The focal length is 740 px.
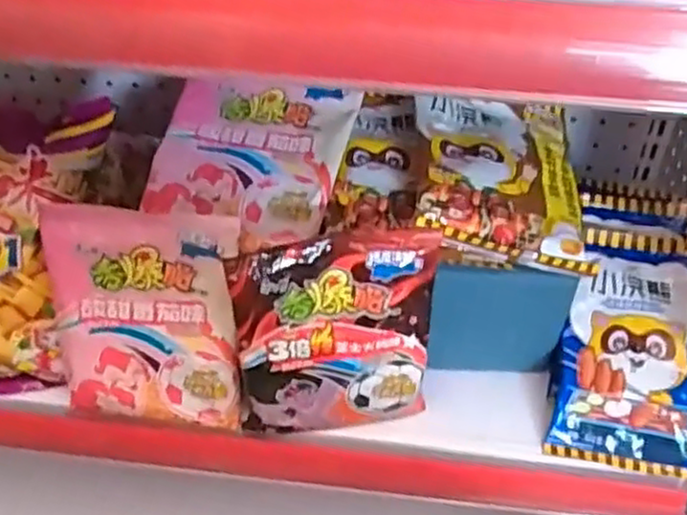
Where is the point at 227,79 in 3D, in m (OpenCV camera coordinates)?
(-0.085, -0.130, 0.539)

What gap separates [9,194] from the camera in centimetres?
48.9

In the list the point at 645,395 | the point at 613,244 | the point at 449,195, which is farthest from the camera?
the point at 613,244

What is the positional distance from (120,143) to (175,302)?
23.5 cm

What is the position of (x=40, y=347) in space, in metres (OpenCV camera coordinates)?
(-0.210, 0.063, 0.510)

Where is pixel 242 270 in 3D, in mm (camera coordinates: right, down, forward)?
(-60, 8, 437)

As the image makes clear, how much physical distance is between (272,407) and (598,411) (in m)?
0.223

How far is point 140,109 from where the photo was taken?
0.696m

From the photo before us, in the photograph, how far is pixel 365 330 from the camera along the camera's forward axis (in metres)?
0.465

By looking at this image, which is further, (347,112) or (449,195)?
(347,112)

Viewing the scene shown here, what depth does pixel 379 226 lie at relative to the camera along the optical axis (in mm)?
465

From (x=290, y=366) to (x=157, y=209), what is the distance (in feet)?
0.439

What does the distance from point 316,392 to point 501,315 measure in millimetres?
177

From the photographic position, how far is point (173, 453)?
857mm

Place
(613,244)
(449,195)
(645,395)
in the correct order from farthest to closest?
1. (613,244)
2. (645,395)
3. (449,195)

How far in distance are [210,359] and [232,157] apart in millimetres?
139

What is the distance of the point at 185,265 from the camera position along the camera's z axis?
475 millimetres

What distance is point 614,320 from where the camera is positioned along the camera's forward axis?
1.733 feet

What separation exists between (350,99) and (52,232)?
22.0 centimetres

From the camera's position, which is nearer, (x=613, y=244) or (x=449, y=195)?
(x=449, y=195)

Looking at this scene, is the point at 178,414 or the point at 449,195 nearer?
the point at 449,195

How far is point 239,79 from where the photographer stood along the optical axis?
1.765 feet

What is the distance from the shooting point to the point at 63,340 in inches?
19.81
